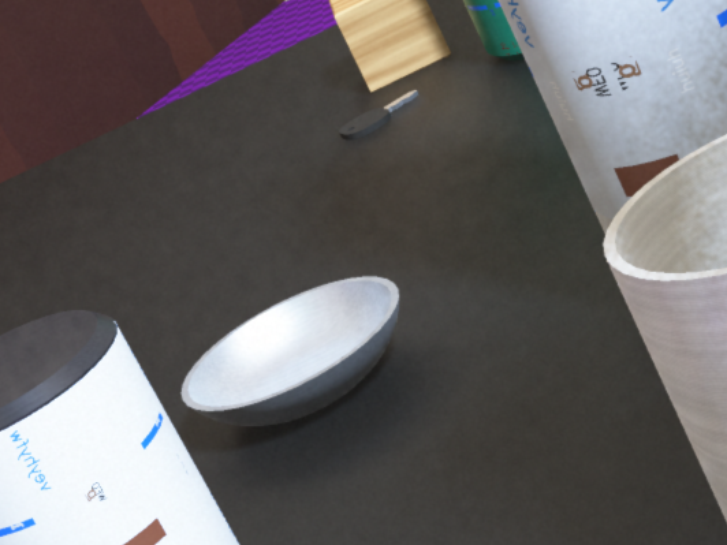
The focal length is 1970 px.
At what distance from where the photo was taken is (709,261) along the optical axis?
1.680 feet

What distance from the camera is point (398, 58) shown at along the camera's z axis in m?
1.09

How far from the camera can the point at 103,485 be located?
55.9cm

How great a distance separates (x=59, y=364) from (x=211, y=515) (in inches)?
2.76

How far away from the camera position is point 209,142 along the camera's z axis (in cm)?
116.8

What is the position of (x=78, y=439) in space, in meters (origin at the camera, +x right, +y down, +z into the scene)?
(-0.081, 0.047, 0.554)

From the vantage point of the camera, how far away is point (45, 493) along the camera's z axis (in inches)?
21.79

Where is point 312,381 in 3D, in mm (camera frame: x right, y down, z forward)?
(-18, 39, 708)

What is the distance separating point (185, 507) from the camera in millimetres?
580

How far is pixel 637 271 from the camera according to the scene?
1.499 ft

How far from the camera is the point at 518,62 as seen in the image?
102.7cm

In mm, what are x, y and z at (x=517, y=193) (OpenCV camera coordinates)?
(66, -34, 852)

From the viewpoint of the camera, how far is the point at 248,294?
35.14 inches
